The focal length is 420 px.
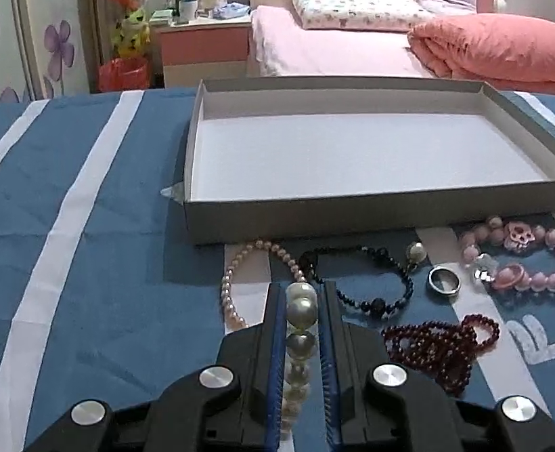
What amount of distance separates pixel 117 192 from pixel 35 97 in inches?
56.41

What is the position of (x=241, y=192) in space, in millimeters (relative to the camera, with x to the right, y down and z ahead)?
(-26, -24, 306)

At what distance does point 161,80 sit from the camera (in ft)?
6.656

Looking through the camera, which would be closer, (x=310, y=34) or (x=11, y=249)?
(x=11, y=249)

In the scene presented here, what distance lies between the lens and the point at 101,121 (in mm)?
402

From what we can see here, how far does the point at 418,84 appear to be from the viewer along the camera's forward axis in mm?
419

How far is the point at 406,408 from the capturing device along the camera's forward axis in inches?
2.58

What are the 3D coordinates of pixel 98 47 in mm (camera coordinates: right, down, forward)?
(-1016, -971, 2024)

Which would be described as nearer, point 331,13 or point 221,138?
point 221,138

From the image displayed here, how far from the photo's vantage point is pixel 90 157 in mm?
347

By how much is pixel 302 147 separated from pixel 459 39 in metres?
1.100

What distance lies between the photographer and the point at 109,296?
0.756 feet

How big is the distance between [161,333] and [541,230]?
26.2cm

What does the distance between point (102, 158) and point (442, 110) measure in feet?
1.159

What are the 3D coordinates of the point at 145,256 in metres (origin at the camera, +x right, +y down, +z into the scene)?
(-0.084, 0.020, 0.256)

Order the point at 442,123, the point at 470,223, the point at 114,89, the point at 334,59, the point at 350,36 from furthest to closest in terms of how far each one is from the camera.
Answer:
the point at 114,89
the point at 350,36
the point at 334,59
the point at 442,123
the point at 470,223

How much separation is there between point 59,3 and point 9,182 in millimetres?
1662

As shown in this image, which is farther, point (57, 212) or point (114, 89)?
point (114, 89)

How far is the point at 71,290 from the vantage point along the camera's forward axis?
9.11 inches

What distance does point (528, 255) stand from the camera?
0.834 feet

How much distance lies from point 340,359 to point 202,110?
35.0cm

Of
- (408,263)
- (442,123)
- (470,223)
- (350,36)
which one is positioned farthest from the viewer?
(350,36)

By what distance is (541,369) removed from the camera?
18.7cm
